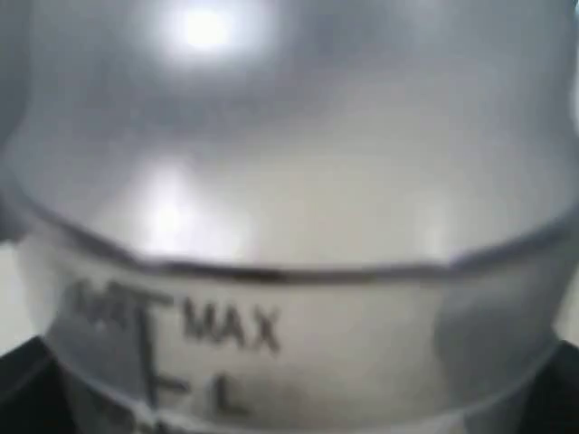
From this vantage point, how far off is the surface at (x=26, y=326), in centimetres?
About 41.4 centimetres.

